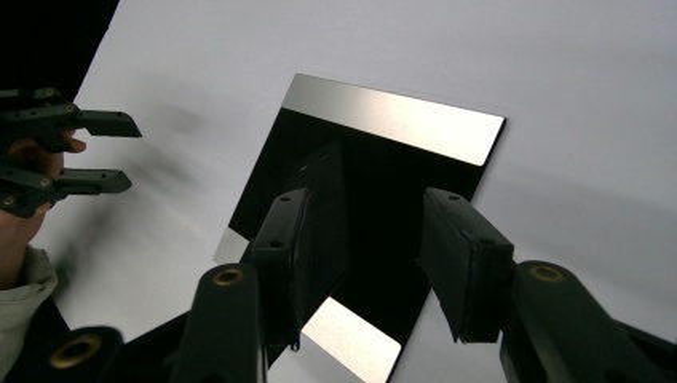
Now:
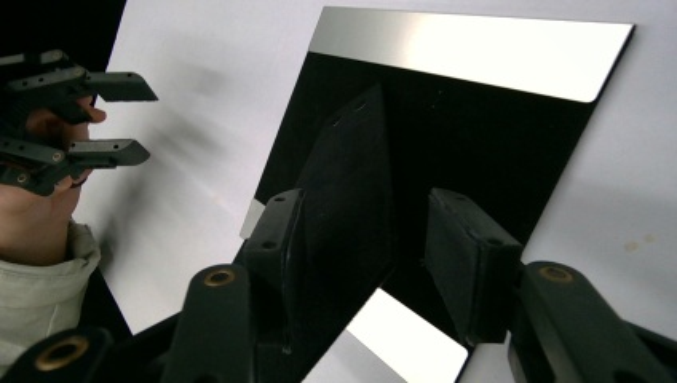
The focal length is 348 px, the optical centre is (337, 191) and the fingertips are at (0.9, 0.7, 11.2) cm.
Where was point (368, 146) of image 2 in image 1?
[329, 188]
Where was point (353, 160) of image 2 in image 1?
[318, 198]
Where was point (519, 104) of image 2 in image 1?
[437, 163]
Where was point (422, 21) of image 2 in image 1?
[371, 95]
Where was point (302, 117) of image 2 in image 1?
[274, 161]
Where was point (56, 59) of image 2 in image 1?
[49, 96]
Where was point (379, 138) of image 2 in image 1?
[338, 183]
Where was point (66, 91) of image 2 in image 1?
[54, 124]
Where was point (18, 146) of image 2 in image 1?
[7, 171]
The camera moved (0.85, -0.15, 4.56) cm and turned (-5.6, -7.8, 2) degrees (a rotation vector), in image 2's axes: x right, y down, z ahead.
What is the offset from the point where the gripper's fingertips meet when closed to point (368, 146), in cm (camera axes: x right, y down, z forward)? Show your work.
Match in image 1: (329, 188)
Lens distortion: small
Without the rotation = (329, 188) rotated by (5.6, 7.8, -2) degrees = (376, 153)
Parallax in x = 376 - 368 = 8 px, too small to triangulate
Estimated depth ~ 14.0 cm
Right of the camera = (x - centre x) * depth / focal length = (368 - 337) * 14.0 / 348 = 1.2 cm
Down from the camera = (y - centre y) * depth / focal length = (146 - 191) * 14.0 / 348 = -1.8 cm
Offset = (right, down, depth) - fingertips = (1.2, -1.8, 14.0) - (0.9, 0.7, 11.2) = (0.3, -2.5, 2.8) cm
Would the fingertips close on that exact spot? no
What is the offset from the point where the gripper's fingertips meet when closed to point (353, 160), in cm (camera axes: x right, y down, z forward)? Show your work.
Match in image 1: (318, 198)
Lens distortion: small
Without the rotation = (318, 198) rotated by (5.6, 7.8, -2) degrees = (365, 164)
Parallax in x = 365 - 353 = 12 px
Pixels from centre = 365 - 337 = 28 px
Depth = (focal length * move right - pixels from centre * move ahead) / parallax = (348 * 0.85 - 28 * 4.56) / 12 = (295.8 - 127.68) / 12 = 168.12 / 12 = 14.0 cm
Right of the camera = (x - centre x) * depth / focal length = (353 - 337) * 14.0 / 348 = 0.6 cm
Down from the camera = (y - centre y) * depth / focal length = (160 - 191) * 14.0 / 348 = -1.2 cm
Offset = (right, down, depth) - fingertips = (0.6, -1.2, 14.0) - (0.9, 0.7, 11.2) = (-0.3, -1.9, 2.8) cm
Would the fingertips close on that exact spot? no
